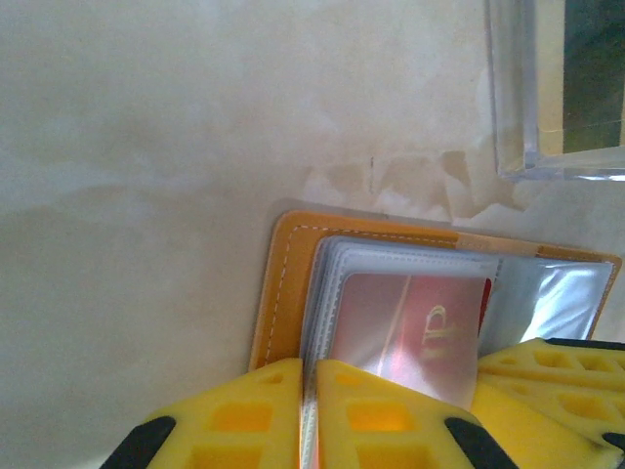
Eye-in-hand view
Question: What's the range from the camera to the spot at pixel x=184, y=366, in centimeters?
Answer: 8.6

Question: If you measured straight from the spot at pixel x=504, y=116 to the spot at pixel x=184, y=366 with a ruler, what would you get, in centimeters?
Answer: 10.9

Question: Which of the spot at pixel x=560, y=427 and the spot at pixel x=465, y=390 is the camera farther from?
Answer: spot at pixel x=465, y=390

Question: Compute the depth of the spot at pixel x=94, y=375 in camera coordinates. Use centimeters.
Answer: 7.7

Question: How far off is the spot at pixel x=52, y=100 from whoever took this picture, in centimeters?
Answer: 6.2

